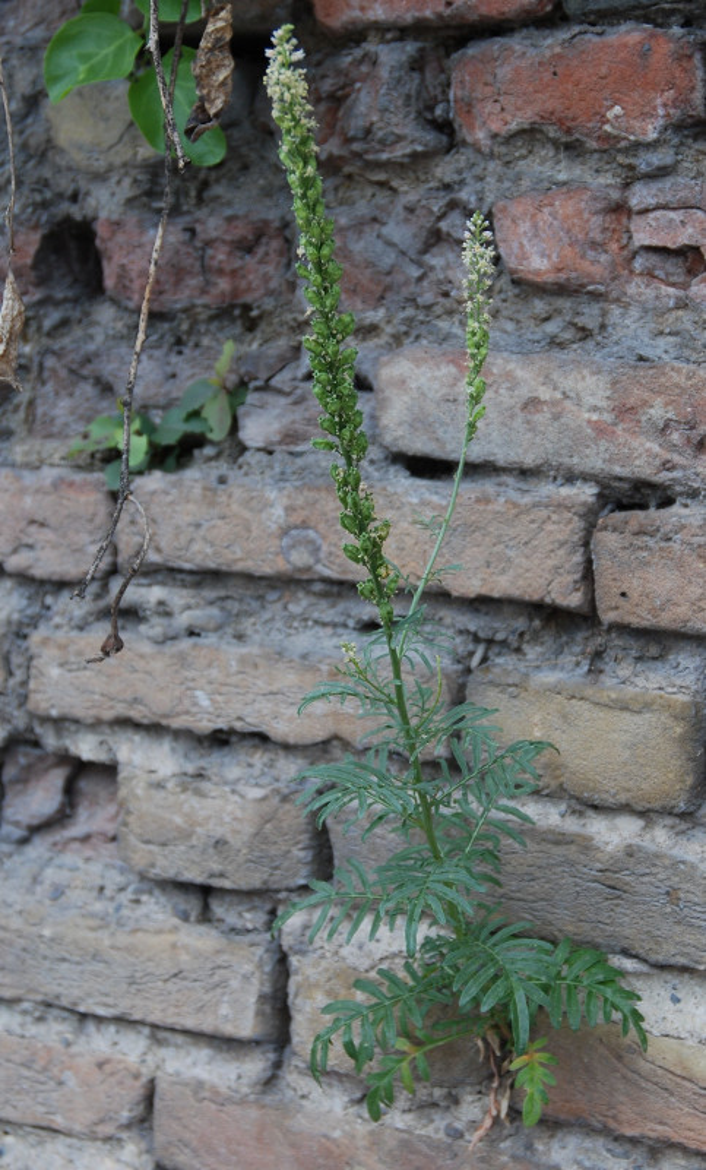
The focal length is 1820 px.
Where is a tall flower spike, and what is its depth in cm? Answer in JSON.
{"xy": [326, 323], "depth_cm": 82.7}
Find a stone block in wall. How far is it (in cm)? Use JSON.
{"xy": [309, 531], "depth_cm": 103.4}
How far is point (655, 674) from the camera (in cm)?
97.2
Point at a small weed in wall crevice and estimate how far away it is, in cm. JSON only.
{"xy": [173, 426], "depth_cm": 108.4}
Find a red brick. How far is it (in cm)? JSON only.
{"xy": [193, 261], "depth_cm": 107.3}
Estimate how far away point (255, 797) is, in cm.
106.1
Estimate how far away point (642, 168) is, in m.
0.94
